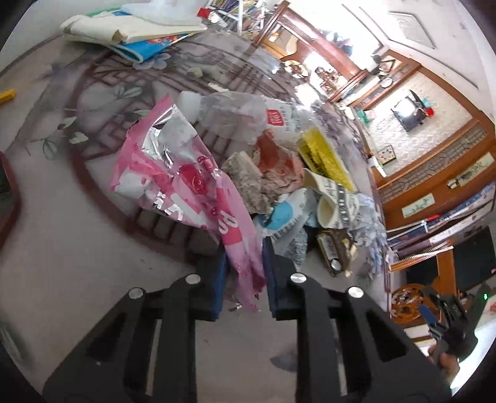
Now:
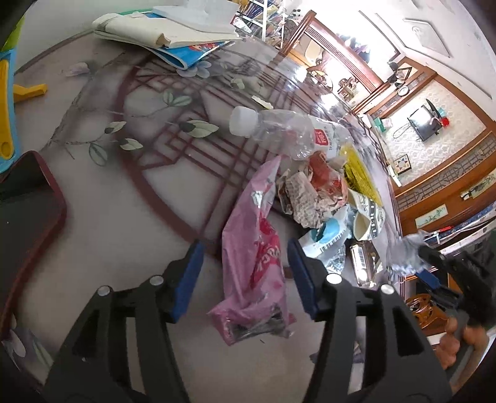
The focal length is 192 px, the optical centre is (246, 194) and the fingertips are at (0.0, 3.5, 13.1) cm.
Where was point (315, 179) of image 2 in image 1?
[265, 161]
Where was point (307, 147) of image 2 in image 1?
[259, 128]
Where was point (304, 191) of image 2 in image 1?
[245, 172]
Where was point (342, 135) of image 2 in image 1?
[305, 117]
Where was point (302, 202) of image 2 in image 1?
[244, 185]
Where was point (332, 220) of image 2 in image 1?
[284, 204]
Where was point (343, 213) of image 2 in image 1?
[298, 196]
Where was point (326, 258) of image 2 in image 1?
[282, 247]
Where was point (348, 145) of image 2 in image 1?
[313, 128]
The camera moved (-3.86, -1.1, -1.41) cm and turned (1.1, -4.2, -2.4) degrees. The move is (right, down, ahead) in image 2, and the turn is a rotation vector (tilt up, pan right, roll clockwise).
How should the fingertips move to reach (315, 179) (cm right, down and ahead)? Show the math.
Match in image 1: (265, 161)
Lens distortion: too large to triangulate
Depth ≈ 17.8 cm
Right of the camera ≈ 6.7 cm
Down from the camera ≈ -1.4 cm
From the fingertips = (right, down, depth) - fingertips = (6.7, -1.4, 17.8) - (0.0, 3.5, 13.1) = (6.7, -4.9, 4.7) cm
Between the fingers? no
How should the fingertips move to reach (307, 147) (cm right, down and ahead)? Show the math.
Match in image 1: (259, 128)
Lens distortion: too large to triangulate
Depth ≈ 20.2 cm
Right of the camera ≈ 6.8 cm
Down from the camera ≈ -5.3 cm
From the fingertips = (right, down, depth) - fingertips = (6.8, -5.3, 20.2) - (0.0, 3.5, 13.1) = (6.8, -8.8, 7.1) cm
Between the fingers? no
